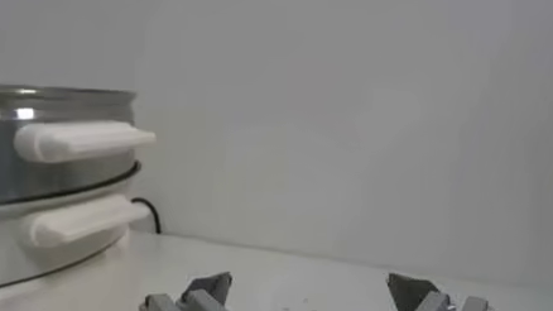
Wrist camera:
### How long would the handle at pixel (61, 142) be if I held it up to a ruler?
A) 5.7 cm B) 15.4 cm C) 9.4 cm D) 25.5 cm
C

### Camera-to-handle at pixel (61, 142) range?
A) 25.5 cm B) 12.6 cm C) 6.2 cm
A

